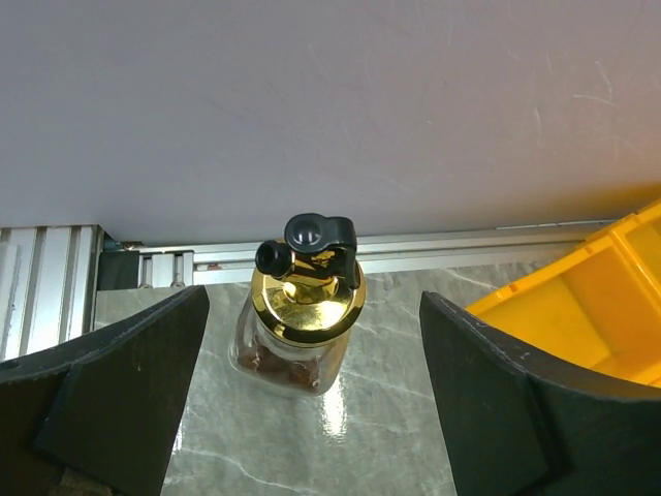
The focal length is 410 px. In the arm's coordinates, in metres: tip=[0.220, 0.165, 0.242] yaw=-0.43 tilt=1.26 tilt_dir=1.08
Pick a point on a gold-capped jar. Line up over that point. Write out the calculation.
Gold-capped jar: at (308, 300)
Going straight down, the gripper lands at: (313, 298)
Error right in the picture ≈ -0.006 m
Error up in the picture ≈ -0.009 m
Picture right, in the arm's axes = (cos(yaw), sin(yaw)) = (cos(-0.43), sin(-0.43)) = (0.909, -0.417)
Picture up, in the arm's axes = (-sin(yaw), cos(yaw)) = (0.417, 0.909)
Move = error right × picture right + error up × picture up = -0.006 × (0.909, -0.417) + (-0.009) × (0.417, 0.909) = (-0.009, -0.006) m
New position = tip + move = (0.220, 0.165) + (-0.009, -0.006) = (0.211, 0.159) m
Distance to move = √((-0.009)² + (-0.006)²) = 0.011 m
Lined up before the move (within 0.02 m)? 0.011 < 0.02, so yes
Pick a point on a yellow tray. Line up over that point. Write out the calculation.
Yellow tray: at (578, 300)
Going straight down, the gripper lands at: (313, 298)
Error right in the picture ≈ 0.315 m
Error up in the picture ≈ 0.072 m
Picture right, in the arm's axes = (cos(yaw), sin(yaw)) = (cos(-0.43), sin(-0.43)) = (0.909, -0.417)
Picture up, in the arm's axes = (-sin(yaw), cos(yaw)) = (0.417, 0.909)
Move = error right × picture right + error up × picture up = 0.315 × (0.909, -0.417) + 0.072 × (0.417, 0.909) = (0.316, -0.066) m
New position = tip + move = (0.220, 0.165) + (0.316, -0.066) = (0.536, 0.099) m
Distance to move = √(0.316² + (-0.066)²) = 0.323 m
Lined up before the move (within 0.02 m)? 0.323 ≥ 0.02, so no
